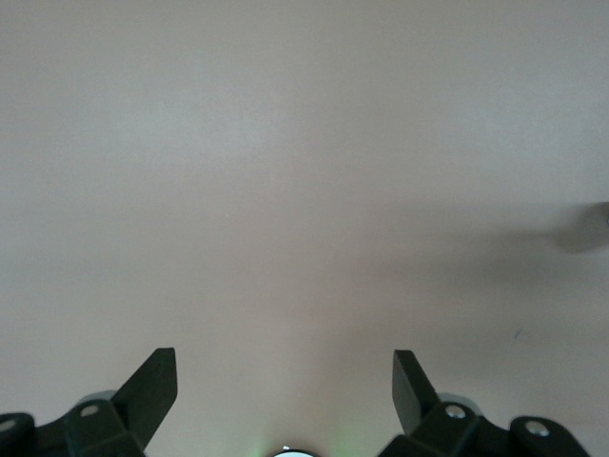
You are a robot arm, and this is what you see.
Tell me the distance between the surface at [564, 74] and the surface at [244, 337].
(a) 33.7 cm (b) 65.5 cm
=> b
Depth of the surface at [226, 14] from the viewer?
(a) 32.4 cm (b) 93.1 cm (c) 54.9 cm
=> c
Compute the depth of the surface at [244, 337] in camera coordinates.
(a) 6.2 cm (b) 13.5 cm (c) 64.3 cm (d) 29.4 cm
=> c
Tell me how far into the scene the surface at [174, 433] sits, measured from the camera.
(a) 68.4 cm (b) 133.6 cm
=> a
